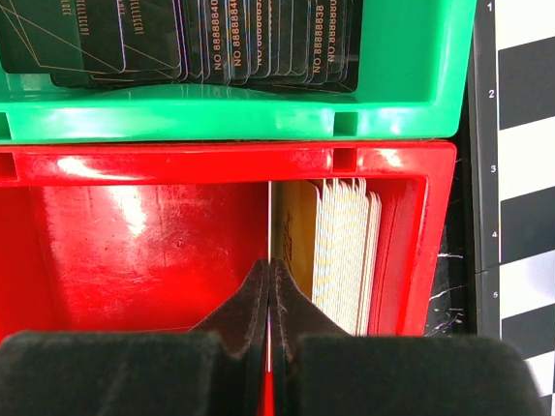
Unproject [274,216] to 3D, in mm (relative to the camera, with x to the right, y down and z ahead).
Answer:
(-1, 4, 183)

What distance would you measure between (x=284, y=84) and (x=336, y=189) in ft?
0.173

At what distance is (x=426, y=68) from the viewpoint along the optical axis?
11.0cm

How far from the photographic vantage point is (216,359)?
0.111ft

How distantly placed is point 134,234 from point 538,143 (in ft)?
0.652

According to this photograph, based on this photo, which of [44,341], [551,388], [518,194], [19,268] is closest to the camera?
[44,341]

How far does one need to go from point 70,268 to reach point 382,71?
6.48 inches

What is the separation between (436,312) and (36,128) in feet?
0.734

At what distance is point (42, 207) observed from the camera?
16.9 centimetres

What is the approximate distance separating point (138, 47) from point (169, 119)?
0.212 feet

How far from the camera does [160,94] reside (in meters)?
0.124

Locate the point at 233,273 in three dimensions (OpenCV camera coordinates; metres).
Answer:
(-0.023, 0.034, 0.196)

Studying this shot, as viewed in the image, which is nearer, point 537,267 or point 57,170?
point 57,170

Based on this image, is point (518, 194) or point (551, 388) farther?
point (551, 388)

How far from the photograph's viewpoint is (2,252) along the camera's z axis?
0.483ft

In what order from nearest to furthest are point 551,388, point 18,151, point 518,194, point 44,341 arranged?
1. point 44,341
2. point 18,151
3. point 518,194
4. point 551,388

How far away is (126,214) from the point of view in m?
0.178

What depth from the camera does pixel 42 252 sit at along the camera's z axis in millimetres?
174

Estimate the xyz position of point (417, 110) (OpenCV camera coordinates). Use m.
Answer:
(0.040, -0.027, 0.108)

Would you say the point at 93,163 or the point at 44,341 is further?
the point at 93,163

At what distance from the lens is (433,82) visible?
10.8 cm

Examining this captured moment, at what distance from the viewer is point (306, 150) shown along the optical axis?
4.13 inches

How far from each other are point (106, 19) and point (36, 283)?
118 mm
